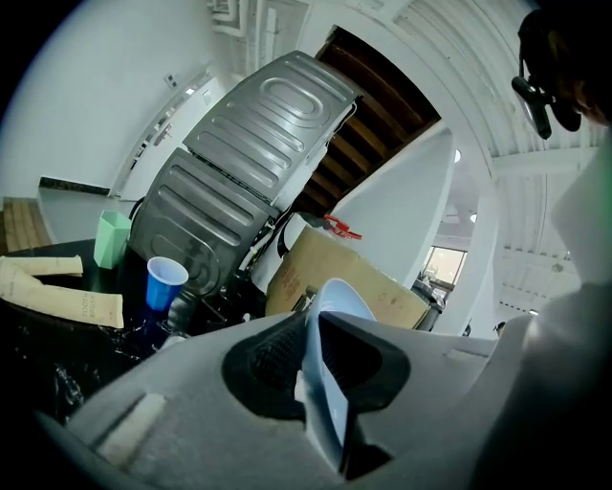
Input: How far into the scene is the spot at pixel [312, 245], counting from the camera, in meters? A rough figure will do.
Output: 0.58 meters
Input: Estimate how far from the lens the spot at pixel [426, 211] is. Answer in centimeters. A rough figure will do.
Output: 81 centimeters
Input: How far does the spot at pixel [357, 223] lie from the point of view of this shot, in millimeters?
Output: 1507 millimeters
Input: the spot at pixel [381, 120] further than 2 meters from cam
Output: no
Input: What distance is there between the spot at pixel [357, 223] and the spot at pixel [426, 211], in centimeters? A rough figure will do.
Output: 75 centimeters
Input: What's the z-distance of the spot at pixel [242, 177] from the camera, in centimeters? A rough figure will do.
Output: 50 centimeters
